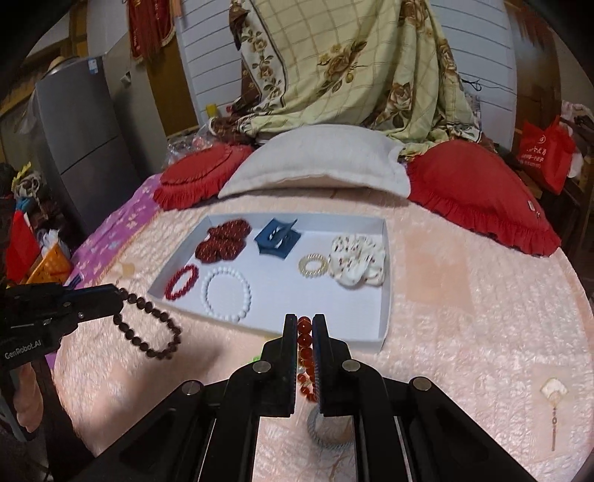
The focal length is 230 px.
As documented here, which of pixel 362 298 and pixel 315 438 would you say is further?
pixel 362 298

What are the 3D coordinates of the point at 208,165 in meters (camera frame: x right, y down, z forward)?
(-0.239, -0.259, 0.535)

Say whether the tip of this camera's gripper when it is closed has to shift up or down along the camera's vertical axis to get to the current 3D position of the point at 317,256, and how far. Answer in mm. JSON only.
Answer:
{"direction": "up", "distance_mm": 47}

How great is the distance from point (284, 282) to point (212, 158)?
46.6cm

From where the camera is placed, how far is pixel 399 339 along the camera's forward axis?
0.228 m

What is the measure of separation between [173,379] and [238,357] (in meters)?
0.094

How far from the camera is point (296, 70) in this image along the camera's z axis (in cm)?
72.6

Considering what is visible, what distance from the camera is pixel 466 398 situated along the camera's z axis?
0.518 ft

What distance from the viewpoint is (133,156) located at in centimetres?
134.5

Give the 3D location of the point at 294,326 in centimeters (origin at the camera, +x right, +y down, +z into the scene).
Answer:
(-0.2, 3.0, 10.8)

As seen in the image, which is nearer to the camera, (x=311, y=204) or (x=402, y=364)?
(x=402, y=364)

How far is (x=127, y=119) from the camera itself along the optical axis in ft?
3.824

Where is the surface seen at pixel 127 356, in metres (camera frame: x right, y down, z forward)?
(-0.256, 0.140, 0.250)

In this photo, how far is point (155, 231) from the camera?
493 mm

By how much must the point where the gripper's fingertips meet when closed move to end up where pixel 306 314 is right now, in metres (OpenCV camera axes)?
(0.008, 0.026, 0.140)

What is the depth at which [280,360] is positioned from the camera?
8.3 cm

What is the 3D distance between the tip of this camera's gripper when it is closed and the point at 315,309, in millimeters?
148

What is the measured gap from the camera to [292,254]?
1.146 feet

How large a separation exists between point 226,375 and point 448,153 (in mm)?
600

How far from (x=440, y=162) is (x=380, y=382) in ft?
1.664

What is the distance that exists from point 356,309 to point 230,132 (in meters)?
0.925

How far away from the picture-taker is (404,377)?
196 mm

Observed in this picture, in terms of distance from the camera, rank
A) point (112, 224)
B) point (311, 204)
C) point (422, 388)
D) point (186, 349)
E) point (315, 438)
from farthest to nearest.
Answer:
point (112, 224), point (311, 204), point (186, 349), point (315, 438), point (422, 388)

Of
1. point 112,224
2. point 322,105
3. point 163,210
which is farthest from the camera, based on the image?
point 322,105

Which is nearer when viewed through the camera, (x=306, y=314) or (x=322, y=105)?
(x=306, y=314)

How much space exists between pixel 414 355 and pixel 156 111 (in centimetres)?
184.4

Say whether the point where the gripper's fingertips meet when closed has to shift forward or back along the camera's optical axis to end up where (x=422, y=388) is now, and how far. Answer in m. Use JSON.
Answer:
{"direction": "back", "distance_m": 0.068}
